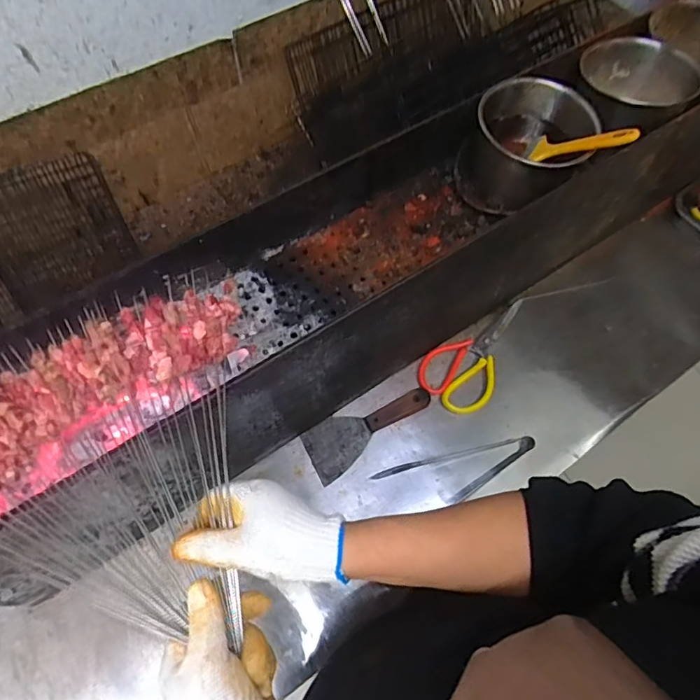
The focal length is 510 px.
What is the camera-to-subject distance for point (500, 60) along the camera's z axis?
1.017 m

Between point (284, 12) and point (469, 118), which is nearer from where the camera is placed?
point (469, 118)

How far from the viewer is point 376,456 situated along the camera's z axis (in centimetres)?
74.0

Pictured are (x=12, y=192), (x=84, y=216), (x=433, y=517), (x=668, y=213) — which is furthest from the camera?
(x=668, y=213)

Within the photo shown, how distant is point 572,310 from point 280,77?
0.651 metres

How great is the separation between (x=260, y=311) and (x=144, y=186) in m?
0.405

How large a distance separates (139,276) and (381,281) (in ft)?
0.975

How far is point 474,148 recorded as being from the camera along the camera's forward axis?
731 millimetres

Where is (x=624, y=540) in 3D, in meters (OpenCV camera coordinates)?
(0.204, 0.142, 0.382)

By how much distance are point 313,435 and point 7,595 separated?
40.3 cm

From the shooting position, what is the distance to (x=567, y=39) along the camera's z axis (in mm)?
1052

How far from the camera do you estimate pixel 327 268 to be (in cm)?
69.1

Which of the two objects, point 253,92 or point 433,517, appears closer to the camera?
point 433,517

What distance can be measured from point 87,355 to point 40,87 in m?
0.451

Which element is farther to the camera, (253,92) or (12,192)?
(253,92)

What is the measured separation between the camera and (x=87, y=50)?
71.2 centimetres

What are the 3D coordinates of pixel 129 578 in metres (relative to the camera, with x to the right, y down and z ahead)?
(-0.187, 0.194, 0.434)

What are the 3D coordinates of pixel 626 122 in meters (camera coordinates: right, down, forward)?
(0.392, -0.323, 0.726)

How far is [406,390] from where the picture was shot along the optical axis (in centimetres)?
79.5

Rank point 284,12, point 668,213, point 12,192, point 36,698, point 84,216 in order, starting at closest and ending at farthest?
1. point 36,698
2. point 12,192
3. point 84,216
4. point 284,12
5. point 668,213

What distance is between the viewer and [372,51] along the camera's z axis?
2.983 ft

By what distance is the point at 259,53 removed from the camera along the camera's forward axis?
2.869 feet

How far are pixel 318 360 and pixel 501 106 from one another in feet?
1.431
